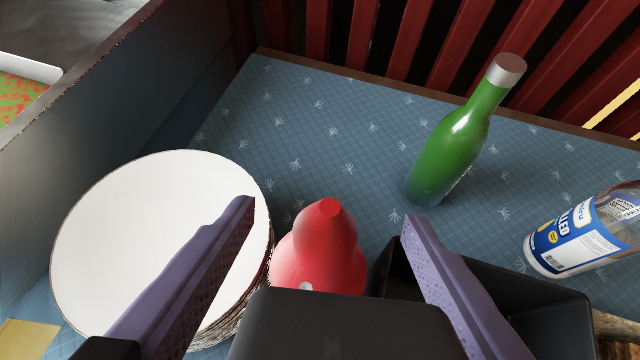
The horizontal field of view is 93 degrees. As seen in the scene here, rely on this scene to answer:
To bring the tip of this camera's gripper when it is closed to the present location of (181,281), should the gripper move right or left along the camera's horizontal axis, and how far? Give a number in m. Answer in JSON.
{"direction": "left", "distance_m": 0.047}

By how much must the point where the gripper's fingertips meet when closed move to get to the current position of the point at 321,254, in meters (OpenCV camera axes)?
(-0.004, 0.016, -0.014)

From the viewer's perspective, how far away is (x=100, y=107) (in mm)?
368

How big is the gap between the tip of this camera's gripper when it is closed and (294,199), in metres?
0.274

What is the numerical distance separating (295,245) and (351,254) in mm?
32

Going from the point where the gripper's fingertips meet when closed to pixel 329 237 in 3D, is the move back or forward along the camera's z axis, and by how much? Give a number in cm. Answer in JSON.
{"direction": "back", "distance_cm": 2.2}

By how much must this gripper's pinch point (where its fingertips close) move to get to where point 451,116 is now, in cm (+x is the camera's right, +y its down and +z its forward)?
(13.6, -8.9, 15.9)

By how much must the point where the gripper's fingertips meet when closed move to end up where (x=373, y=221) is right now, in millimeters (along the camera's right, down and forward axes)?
(70, 37, 259)

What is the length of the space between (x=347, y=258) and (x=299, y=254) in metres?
0.026

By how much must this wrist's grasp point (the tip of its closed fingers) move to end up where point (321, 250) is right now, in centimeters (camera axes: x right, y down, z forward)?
(-0.4, 1.4, -1.6)

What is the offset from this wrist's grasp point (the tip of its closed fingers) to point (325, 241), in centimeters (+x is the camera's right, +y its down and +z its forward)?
(-0.2, 0.9, -2.0)

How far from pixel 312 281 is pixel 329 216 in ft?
0.201

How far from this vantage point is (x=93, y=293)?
10.38 inches

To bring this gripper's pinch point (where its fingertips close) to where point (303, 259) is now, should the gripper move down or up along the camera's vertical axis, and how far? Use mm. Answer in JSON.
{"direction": "down", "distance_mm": 22}

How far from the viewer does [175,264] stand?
3.99 inches

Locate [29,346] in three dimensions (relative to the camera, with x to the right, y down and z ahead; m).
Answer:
(-0.931, 0.534, 0.978)

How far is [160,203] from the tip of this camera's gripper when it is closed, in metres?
0.225

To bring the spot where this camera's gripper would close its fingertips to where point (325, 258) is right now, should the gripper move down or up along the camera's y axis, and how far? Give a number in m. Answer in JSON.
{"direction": "down", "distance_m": 0.019}

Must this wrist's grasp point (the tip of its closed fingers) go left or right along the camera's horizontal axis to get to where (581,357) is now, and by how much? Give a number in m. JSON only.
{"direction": "right", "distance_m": 0.215}

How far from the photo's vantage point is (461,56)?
55.8 centimetres
